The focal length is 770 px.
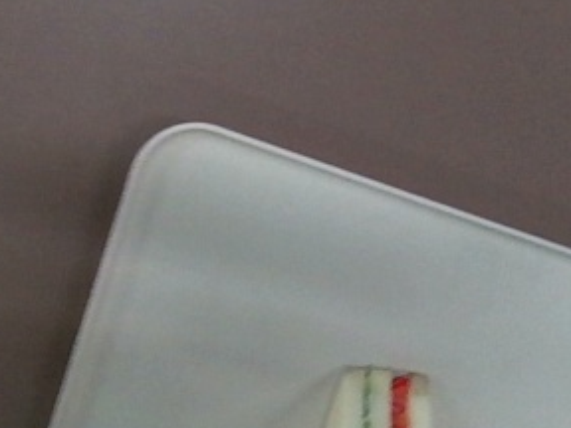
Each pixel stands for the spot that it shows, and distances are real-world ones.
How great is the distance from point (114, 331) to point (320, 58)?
18.1cm

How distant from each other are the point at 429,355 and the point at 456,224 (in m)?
0.076

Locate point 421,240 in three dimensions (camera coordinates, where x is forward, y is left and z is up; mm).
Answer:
(421, -72, -15)

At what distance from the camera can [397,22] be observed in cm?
39.6

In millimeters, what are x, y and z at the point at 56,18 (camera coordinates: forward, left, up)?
(376, 113, 96)

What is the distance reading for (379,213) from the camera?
1.361 ft

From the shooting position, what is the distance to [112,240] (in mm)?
398

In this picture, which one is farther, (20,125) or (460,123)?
(460,123)

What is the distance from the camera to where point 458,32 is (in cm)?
40.1

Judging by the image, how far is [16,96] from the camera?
38.1 cm

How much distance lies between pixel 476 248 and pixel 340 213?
3.10 inches

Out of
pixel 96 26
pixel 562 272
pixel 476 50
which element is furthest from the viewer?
pixel 562 272

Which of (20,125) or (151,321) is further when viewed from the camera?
(151,321)

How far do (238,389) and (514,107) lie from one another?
21.2 cm

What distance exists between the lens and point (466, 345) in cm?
43.7

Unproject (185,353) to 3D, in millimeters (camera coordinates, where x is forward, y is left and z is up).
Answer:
(418, 55, -77)

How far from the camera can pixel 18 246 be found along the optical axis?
397 millimetres

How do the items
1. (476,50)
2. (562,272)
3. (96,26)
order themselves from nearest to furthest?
(96,26), (476,50), (562,272)

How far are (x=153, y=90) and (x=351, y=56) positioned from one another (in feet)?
0.334

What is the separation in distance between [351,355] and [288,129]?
0.131 meters

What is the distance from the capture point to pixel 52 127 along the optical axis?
387mm

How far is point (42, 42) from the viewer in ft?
1.238
